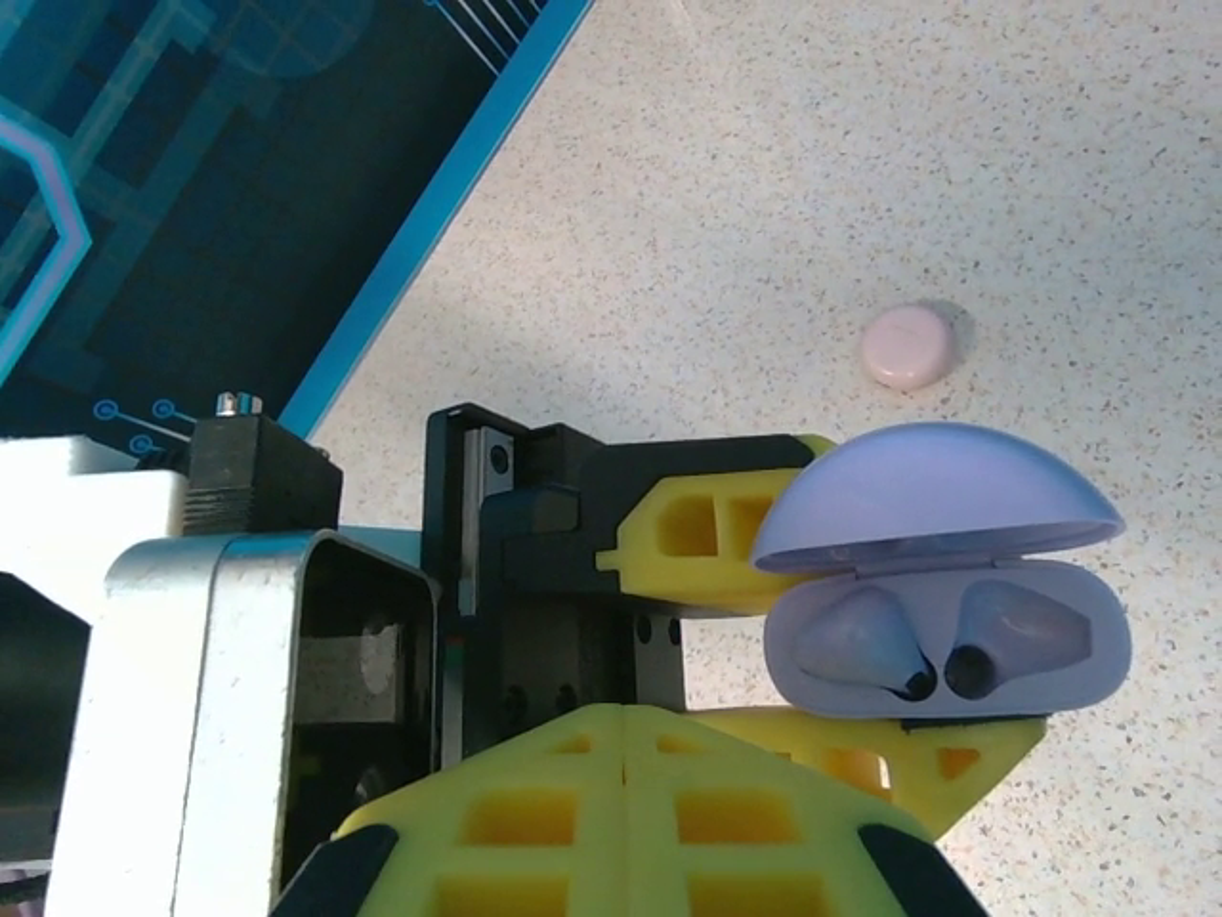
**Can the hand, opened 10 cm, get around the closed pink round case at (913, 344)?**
Yes.

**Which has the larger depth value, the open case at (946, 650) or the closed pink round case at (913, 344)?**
The closed pink round case.

